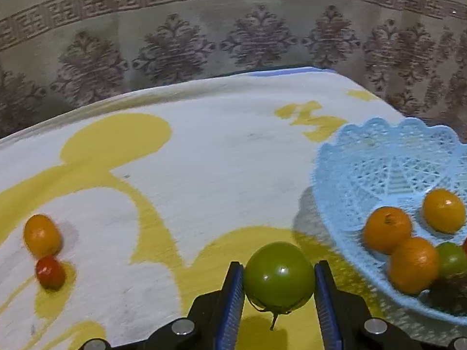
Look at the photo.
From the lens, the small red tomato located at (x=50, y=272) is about 17.8 cm away.
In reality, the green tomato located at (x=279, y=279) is 2.9 cm wide.
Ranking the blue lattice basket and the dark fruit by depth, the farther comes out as the blue lattice basket.
